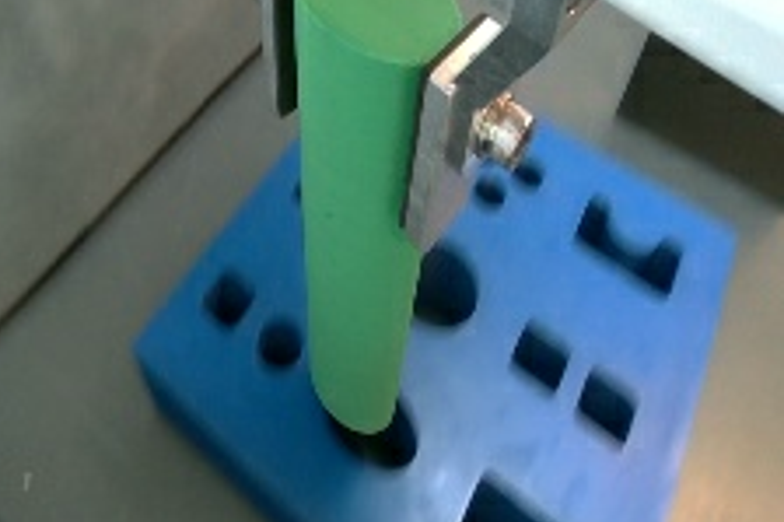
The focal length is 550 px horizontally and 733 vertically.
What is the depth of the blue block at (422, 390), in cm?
24.9
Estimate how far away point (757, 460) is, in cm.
28.8
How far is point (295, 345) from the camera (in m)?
0.280
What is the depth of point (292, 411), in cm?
24.9
